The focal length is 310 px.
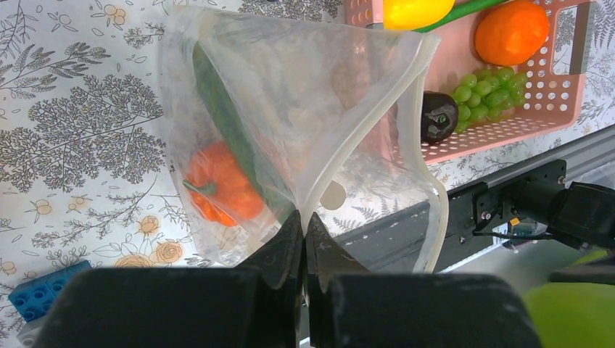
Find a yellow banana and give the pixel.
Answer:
(416, 11)

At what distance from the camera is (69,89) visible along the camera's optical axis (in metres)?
0.28

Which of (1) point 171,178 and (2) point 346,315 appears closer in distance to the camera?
(2) point 346,315

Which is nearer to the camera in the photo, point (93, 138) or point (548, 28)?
point (93, 138)

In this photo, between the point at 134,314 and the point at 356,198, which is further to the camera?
the point at 356,198

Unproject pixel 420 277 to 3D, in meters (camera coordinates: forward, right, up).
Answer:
(0.034, 0.012, -0.011)

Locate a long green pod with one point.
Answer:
(225,122)

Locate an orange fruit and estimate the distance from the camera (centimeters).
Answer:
(511, 32), 36.8 centimeters

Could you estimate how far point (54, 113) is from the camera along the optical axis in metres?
0.28

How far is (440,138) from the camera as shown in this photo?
1.206 feet

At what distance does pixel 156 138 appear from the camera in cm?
31.5

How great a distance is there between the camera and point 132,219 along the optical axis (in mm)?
327

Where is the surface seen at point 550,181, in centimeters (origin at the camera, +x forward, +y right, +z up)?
(52.6, 41.1, -0.7)

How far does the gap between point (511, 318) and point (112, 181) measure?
355mm

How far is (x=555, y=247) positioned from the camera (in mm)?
601

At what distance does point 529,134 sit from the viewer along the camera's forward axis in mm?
377

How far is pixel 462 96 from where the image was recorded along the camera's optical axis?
0.38 metres

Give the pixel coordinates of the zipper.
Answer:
(358, 133)

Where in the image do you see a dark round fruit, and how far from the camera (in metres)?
(437,116), 0.356 metres

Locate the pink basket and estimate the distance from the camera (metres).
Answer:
[558,87], 0.400 metres

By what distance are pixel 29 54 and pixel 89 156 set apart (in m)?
0.10

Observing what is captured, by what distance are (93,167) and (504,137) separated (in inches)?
17.89

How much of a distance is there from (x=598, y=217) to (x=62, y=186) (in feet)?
2.00
